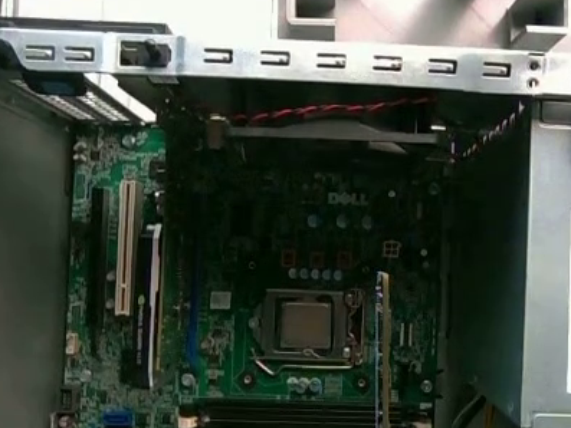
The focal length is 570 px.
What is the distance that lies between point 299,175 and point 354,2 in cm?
12.7

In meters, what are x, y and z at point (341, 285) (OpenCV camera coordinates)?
(0.037, 0.047, 0.370)

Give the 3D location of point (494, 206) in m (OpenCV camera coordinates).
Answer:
(0.106, -0.004, 0.283)

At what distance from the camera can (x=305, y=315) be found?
367mm

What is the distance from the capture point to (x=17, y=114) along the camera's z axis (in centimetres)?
33.0

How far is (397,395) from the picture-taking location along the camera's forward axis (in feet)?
1.195

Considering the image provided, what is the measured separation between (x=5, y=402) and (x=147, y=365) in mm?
83

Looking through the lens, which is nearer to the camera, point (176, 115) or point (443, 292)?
point (176, 115)

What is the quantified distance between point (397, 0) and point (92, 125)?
22.2 cm

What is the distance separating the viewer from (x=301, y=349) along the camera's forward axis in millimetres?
366

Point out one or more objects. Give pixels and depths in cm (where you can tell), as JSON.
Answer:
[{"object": "stick", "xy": [384, 374]}, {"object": "CPU socket", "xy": [307, 323], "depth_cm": 36.7}]

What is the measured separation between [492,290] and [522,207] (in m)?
0.057

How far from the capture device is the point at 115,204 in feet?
1.263

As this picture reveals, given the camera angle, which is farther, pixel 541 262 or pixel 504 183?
pixel 504 183

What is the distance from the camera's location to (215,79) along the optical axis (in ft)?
0.761

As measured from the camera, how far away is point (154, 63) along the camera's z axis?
231mm

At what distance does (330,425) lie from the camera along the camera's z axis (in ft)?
1.181

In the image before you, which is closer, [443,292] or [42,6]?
[443,292]
